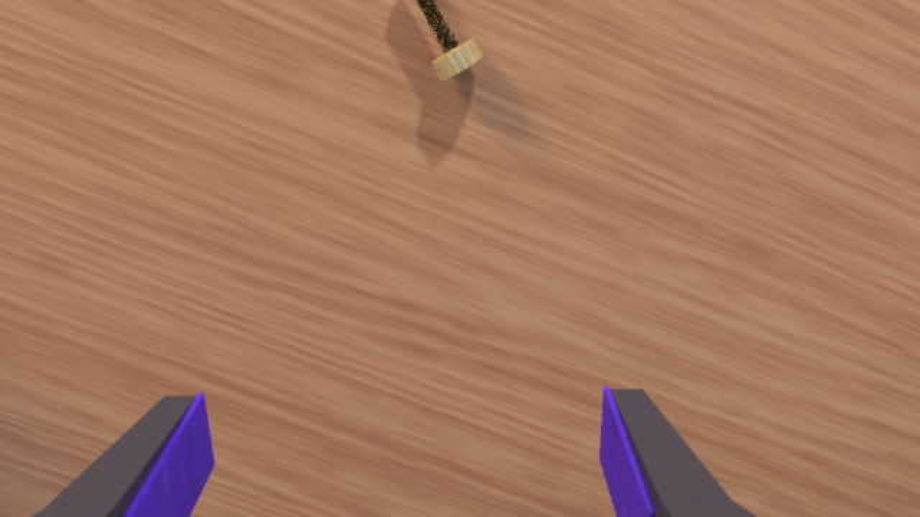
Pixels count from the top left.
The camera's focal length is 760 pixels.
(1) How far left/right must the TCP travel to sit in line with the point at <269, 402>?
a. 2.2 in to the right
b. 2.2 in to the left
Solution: b
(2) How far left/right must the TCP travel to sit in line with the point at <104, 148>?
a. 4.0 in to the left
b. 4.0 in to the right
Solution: a
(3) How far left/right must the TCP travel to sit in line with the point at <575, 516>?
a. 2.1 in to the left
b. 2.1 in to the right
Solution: b
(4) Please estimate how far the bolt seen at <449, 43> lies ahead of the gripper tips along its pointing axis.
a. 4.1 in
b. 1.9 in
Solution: a
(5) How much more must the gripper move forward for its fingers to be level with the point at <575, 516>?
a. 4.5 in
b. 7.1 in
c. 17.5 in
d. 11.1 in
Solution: a
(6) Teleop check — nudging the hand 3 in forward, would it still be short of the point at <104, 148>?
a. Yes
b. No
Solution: a
